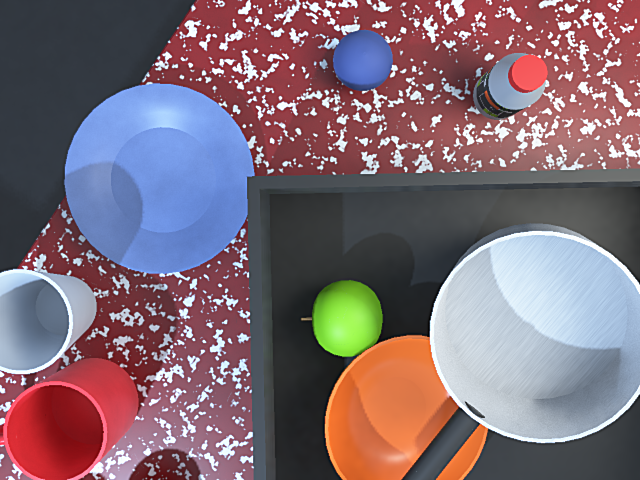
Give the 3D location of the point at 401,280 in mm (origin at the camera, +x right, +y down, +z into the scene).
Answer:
(82, 41, 724)

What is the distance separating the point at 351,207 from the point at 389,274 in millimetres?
77

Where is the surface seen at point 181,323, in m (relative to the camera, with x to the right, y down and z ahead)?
(-0.139, 0.084, 0.728)

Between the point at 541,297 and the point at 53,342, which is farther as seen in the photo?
the point at 53,342

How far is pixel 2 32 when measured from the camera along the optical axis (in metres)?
1.559

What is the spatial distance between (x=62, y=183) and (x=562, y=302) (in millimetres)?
1214

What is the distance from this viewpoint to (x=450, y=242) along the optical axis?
2.372ft

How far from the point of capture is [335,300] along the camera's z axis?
0.661 meters

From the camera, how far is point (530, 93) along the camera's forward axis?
629 mm

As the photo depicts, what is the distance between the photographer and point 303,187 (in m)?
0.605

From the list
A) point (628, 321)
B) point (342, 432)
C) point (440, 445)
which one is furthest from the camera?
point (342, 432)

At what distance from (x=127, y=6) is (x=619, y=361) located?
129.9 centimetres

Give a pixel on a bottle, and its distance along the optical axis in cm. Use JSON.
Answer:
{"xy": [510, 86], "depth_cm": 62.8}

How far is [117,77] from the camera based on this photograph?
61.45 inches

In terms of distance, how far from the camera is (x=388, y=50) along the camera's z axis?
0.677 metres

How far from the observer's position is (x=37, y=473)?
0.631 m

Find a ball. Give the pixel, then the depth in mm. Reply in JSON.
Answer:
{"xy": [362, 60], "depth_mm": 665}

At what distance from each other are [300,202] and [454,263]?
166 mm

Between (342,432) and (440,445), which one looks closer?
(440,445)
